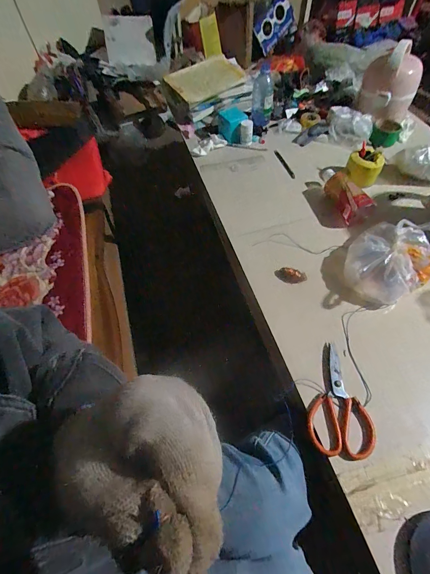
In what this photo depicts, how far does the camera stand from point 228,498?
370 millimetres

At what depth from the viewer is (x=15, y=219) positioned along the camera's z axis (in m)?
0.952

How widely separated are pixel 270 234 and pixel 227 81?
62.6 cm

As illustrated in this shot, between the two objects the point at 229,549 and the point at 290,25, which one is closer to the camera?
the point at 229,549

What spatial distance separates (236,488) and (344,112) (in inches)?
41.97

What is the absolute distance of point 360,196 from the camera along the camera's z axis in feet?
2.371

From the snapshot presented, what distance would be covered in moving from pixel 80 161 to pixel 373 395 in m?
1.032

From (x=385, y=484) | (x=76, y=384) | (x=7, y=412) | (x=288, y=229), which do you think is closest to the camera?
(x=7, y=412)

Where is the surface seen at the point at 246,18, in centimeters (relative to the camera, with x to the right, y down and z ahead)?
(21.1, -178.5, 204.7)

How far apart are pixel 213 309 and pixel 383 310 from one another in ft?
1.255

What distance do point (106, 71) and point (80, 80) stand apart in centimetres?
13.4

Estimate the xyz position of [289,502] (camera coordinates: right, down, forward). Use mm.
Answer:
(96, 278, 365)

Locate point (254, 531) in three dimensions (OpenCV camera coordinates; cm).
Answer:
(5.0, 31.5, 36.1)

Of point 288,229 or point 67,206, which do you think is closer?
point 288,229

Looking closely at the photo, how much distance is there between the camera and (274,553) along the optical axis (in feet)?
1.207

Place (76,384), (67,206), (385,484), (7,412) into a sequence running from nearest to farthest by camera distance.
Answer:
1. (7,412)
2. (76,384)
3. (385,484)
4. (67,206)

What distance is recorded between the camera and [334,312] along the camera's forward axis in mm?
616

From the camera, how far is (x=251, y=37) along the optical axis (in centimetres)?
218.9

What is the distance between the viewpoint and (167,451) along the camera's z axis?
0.396ft

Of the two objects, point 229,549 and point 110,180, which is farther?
point 110,180

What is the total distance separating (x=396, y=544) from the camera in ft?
1.308

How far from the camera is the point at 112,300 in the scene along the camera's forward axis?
37.15 inches

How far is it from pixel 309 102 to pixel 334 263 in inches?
27.80
